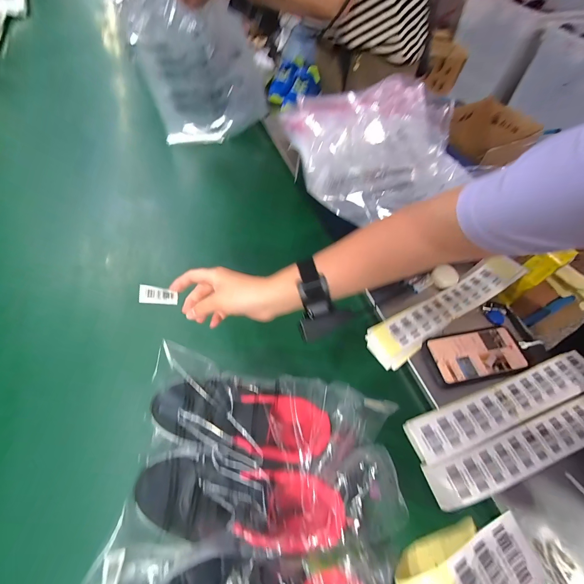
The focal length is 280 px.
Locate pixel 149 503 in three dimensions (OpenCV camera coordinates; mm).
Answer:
(-170, 253, 340)

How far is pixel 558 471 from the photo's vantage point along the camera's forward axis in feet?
1.290

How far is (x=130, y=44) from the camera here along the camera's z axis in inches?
24.05

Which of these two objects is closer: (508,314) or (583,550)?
(583,550)

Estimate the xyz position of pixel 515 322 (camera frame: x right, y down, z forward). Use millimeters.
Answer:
(411, 57, 524)

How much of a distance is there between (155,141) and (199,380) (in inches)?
26.94

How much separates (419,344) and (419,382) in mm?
61

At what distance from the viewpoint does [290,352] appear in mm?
497

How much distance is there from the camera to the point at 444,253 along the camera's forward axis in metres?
0.325

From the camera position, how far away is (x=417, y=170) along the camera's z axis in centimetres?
57.5

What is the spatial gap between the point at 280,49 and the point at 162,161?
0.705 m

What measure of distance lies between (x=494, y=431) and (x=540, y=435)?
2.80 inches

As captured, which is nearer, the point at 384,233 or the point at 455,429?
the point at 384,233

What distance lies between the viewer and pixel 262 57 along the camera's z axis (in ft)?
3.094

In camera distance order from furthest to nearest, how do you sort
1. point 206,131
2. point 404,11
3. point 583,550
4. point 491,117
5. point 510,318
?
point 491,117 → point 206,131 → point 404,11 → point 510,318 → point 583,550

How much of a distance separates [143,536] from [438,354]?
473 millimetres

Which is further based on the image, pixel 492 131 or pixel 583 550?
pixel 492 131

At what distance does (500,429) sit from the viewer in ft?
1.297

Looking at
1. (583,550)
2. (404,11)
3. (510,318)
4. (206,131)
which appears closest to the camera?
(583,550)

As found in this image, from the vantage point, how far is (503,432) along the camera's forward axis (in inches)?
15.63

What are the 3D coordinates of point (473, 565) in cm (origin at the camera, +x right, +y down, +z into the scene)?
(13.8, 20.8, 21.7)

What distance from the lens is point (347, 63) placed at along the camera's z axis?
2.266 feet

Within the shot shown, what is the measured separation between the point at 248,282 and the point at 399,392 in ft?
1.006
